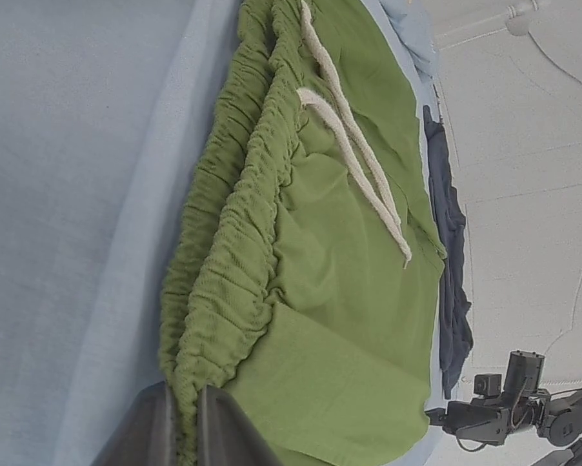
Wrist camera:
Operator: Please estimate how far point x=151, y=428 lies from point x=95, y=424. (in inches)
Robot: 1.1 in
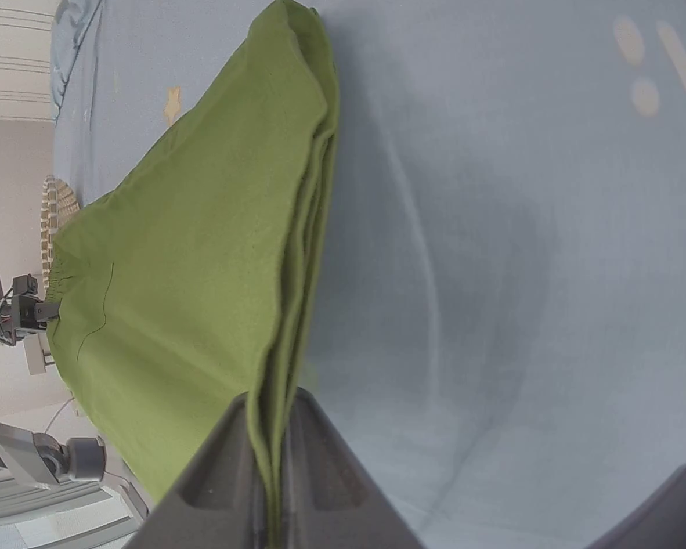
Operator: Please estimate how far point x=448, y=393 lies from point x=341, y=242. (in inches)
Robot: 3.0 in
